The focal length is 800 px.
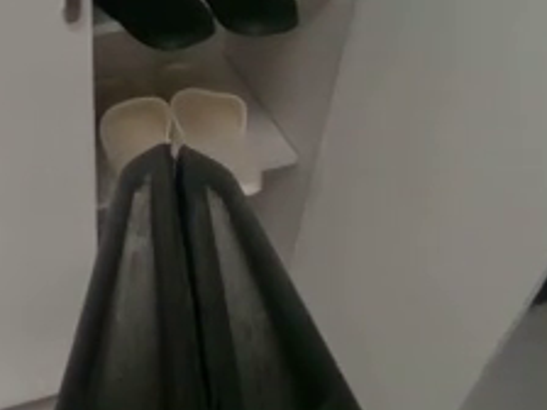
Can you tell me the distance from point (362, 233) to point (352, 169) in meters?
0.074

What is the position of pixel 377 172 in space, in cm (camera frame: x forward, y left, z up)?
(86.4, -10.1, 3.4)

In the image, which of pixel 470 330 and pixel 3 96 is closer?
pixel 3 96

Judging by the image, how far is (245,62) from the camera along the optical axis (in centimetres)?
105.5

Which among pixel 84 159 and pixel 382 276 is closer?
pixel 84 159

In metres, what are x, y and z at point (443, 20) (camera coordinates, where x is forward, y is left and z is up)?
(0.723, -0.138, 0.156)

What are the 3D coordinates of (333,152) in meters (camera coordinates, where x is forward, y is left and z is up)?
(0.919, -0.061, 0.058)

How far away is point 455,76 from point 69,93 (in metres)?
0.330

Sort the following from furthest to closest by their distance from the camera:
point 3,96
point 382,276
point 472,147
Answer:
point 382,276 > point 472,147 > point 3,96

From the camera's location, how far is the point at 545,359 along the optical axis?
1335 millimetres

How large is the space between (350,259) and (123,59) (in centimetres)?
37.0

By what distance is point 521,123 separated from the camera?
69.3cm

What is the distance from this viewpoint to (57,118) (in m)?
0.668

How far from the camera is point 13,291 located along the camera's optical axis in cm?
79.9

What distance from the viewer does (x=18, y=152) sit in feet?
2.211

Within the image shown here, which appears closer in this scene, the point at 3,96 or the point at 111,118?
the point at 3,96

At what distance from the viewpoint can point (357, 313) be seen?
0.983 m

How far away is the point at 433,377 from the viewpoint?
901 mm

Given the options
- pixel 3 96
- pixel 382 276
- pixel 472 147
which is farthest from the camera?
pixel 382 276

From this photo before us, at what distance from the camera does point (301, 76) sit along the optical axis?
0.933 m

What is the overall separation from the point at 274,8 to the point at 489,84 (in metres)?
0.196

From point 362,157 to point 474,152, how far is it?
0.508 ft

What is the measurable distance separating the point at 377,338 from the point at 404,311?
0.071 m
